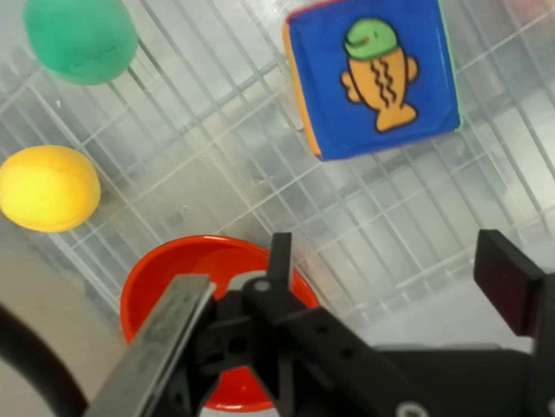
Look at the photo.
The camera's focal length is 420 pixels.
How far is the surface at (60, 253) from me, looking through this camera? Round it. It's 40 cm away.
Is the surface at (472, 133) in excess of 53 cm from the lens? (yes/no) no
Give me the range from the camera to the surface at (436, 341). Round it. About 35 cm.
